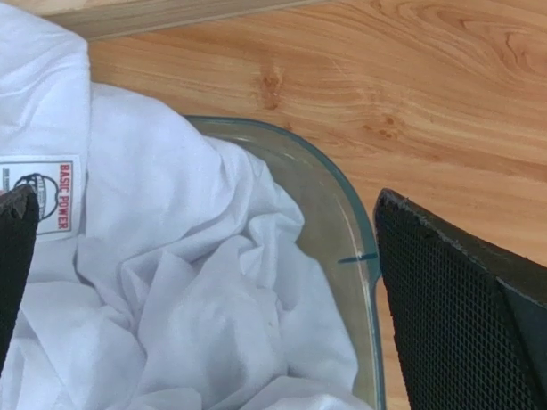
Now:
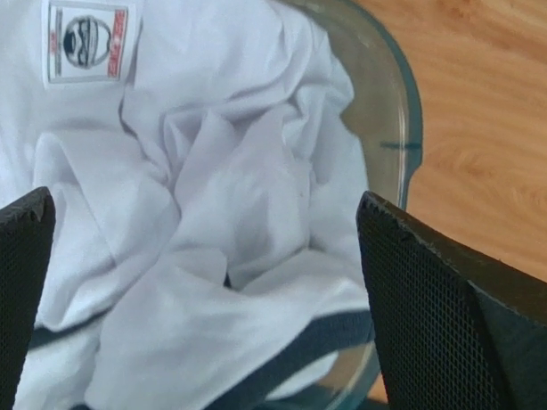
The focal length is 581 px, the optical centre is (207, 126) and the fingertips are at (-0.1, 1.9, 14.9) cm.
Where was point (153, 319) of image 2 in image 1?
out of view
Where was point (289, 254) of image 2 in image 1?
[266, 382]
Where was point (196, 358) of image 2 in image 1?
out of view
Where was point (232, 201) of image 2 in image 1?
[197, 333]
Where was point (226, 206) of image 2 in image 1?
[192, 339]
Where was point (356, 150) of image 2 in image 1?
[317, 273]
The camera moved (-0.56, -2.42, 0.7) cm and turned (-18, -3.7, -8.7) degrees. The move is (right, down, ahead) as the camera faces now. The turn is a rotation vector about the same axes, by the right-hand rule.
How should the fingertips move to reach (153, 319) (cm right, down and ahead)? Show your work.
Match in image 1: out of view, so can't triangulate
Depth by eye ≈ 21.6 cm
Right of the camera = (x - centre x) × depth / focal length = (153 - 207) × 21.6 / 581 = -2.0 cm
Down from the camera = (y - centre y) × depth / focal length = (319 - 126) × 21.6 / 581 = 7.2 cm
Offset = (right, down, depth) - fingertips = (-2.0, 7.2, 21.6) - (-0.1, 1.9, 14.9) = (-1.9, 5.3, 6.7) cm
Between the fingers? no
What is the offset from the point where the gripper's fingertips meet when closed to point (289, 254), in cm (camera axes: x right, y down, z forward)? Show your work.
Match in image 1: (266, 382)
Lens distortion: small
Without the rotation = (266, 382) rotated by (18, 3.7, 8.7) degrees = (275, 194)
Disparity in y = 194 - 254 = -60 px
Pixels from centre = 194 - 126 = 68 px
Depth = (focal length × move down - pixels from centre × move ahead) / disparity = (581 × (-2.42) - 68 × 0.7) / (-60) = (-1406.02 - 47.6) / (-60) = -1453.62 / (-60) = 24.2 cm
Right of the camera = (x - centre x) × depth / focal length = (289 - 207) × 24.2 / 581 = 3.4 cm
Down from the camera = (y - centre y) × depth / focal length = (254 - 126) × 24.2 / 581 = 5.3 cm
Offset = (right, down, depth) - fingertips = (3.4, 5.3, 24.2) - (-0.1, 1.9, 14.9) = (3.5, 3.4, 9.3) cm
Between the fingers? no
